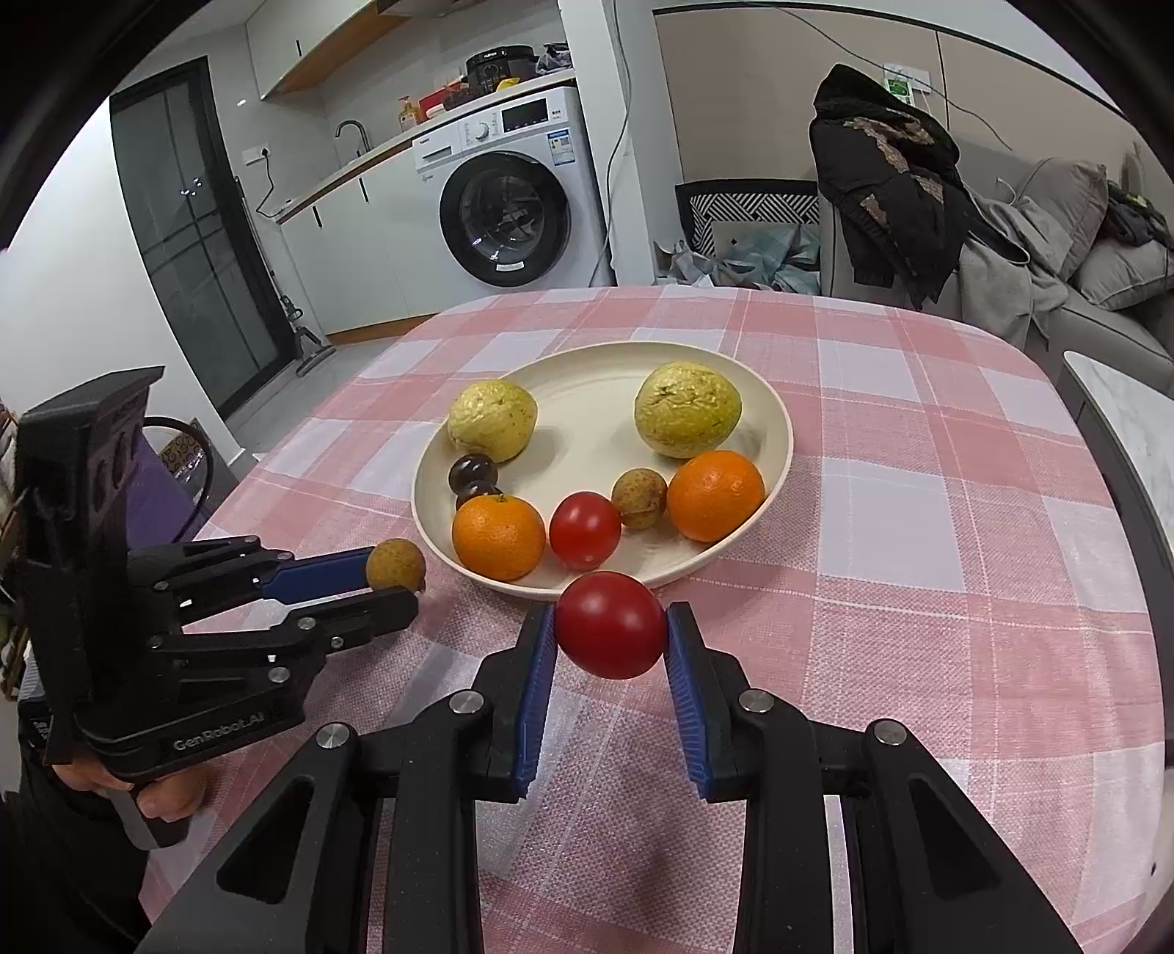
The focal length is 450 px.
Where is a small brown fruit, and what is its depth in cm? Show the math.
Position in the image: (637, 494)
Edge pixels: (639, 468), (639, 530)
Span in the image = 530 - 468 = 62 px
Real span ≈ 2.7 cm
Distance from the camera = focal length · real span / span in the image = 450 · 2.7 / 62 = 19.6 cm
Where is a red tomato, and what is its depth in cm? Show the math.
Position in the image: (609, 624)
Edge pixels: (565, 590), (656, 661)
Span in the image = √((656 - 565)² + (661 - 590)²) = 115 px
Real span ≈ 3.1 cm
Distance from the camera = focal length · real span / span in the image = 450 · 3.1 / 115 = 12.1 cm
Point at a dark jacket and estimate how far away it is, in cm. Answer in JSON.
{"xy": [886, 200], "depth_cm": 59.4}
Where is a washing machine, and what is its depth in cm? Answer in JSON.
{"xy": [527, 240], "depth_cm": 130.3}
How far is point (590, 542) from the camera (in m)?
0.177
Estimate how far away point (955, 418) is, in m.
0.224
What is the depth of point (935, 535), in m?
0.172
